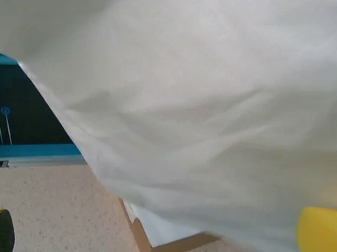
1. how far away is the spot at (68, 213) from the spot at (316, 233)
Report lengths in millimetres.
Around 517 millimetres.
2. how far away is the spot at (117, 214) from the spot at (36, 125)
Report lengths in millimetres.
Around 271 millimetres.
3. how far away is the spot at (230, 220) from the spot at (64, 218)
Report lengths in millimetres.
Around 475 millimetres.
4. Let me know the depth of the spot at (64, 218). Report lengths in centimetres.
Around 52.2 centimetres.
